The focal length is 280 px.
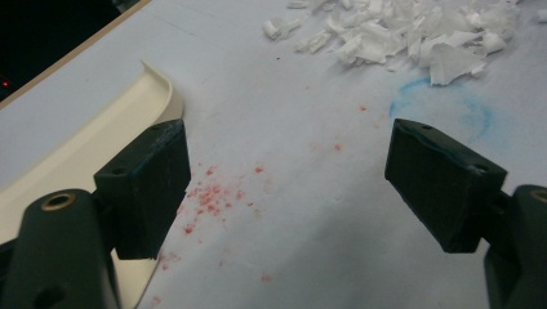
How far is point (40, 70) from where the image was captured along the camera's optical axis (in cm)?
141.7

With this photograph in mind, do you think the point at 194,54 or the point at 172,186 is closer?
the point at 172,186

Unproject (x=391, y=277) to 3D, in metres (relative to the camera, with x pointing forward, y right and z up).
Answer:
(0.109, 0.046, -0.048)

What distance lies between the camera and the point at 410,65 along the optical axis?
16.6 centimetres

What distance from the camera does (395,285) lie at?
108 millimetres

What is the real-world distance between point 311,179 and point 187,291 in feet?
0.27

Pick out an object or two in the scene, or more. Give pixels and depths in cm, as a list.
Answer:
- dustpan (83, 155): 22.2 cm

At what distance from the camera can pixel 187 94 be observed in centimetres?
22.3

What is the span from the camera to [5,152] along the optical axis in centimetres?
26.9

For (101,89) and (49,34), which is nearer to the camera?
(101,89)

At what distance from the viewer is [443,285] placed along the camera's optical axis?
0.10 meters

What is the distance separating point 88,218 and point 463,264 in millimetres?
123

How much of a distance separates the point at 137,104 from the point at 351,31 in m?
0.18

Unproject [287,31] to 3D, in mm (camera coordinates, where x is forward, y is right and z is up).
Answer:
(227, 11, 101)

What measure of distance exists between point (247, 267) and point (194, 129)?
107 millimetres

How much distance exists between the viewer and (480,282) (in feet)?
0.33

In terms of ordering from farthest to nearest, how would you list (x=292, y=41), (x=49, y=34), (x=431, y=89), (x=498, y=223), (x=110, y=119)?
(x=49, y=34)
(x=110, y=119)
(x=292, y=41)
(x=431, y=89)
(x=498, y=223)

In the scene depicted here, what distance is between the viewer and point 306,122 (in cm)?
16.7
